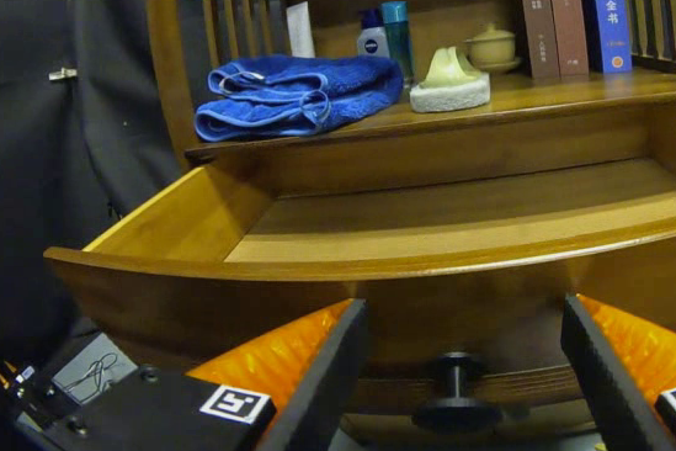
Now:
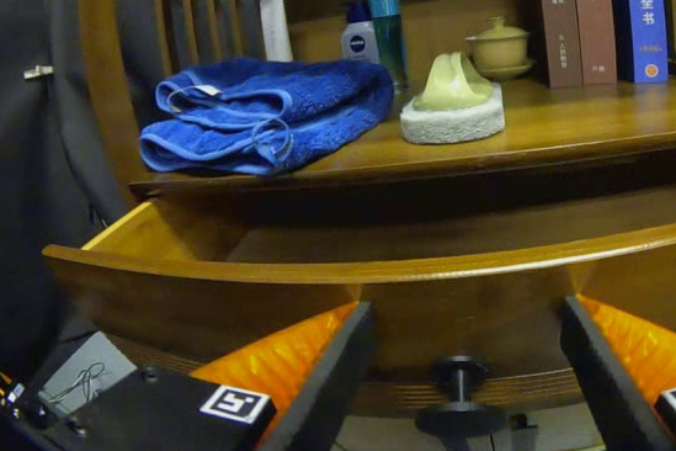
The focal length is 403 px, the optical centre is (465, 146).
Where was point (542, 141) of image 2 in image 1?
[520, 106]
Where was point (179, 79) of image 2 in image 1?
[227, 68]
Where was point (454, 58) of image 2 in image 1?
[451, 50]
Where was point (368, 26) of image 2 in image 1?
[380, 31]
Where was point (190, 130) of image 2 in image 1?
[241, 105]
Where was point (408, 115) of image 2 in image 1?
[415, 92]
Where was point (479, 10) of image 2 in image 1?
[474, 17]
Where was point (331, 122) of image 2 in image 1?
[356, 99]
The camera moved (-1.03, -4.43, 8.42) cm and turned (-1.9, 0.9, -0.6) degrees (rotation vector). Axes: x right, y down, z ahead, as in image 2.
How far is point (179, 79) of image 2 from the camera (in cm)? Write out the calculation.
Match in image 1: (227, 68)
Lens distortion: too large to triangulate
Estimated depth: about 28.5 cm
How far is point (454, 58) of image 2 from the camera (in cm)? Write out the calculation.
Match in image 1: (451, 50)
Lens distortion: too large to triangulate
Estimated depth: about 28.9 cm
